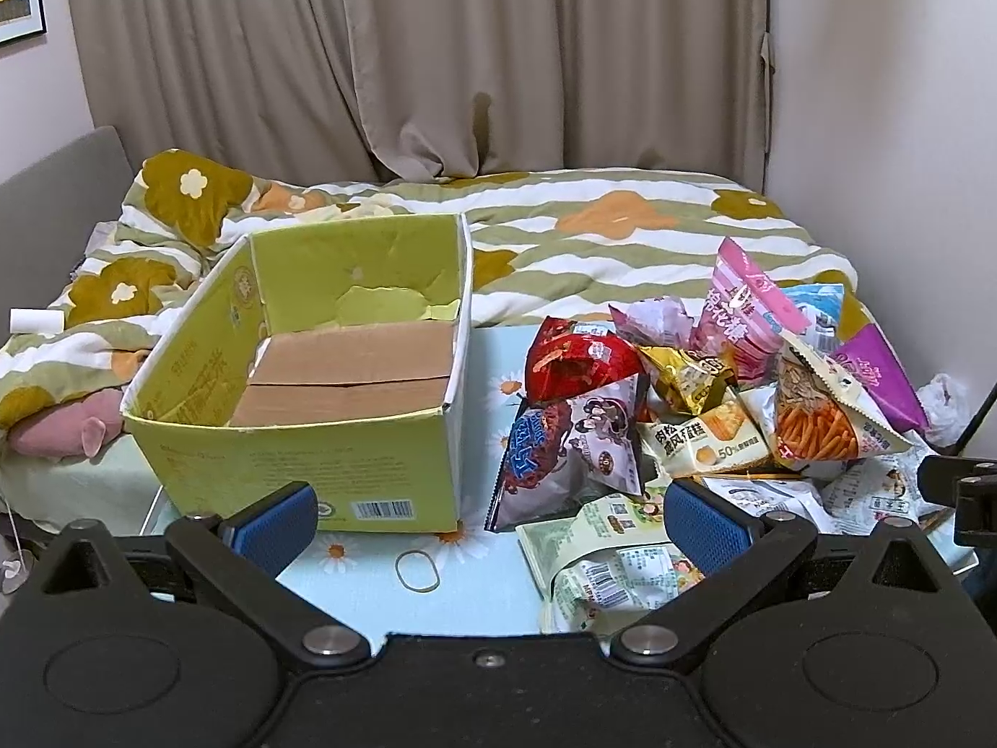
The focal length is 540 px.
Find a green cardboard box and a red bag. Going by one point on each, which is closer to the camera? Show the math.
Green cardboard box: pixel (299, 460), depth: about 32.4 cm
Red bag: pixel (572, 358), depth: about 43.4 cm
Depths: 32.4 < 43.4
Closer: green cardboard box
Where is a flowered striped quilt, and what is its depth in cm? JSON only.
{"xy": [609, 237], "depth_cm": 112.4}
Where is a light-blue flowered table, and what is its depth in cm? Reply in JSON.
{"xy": [355, 575], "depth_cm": 36.4}
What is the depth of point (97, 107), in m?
1.288
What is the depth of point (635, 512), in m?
0.329
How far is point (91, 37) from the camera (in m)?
1.130
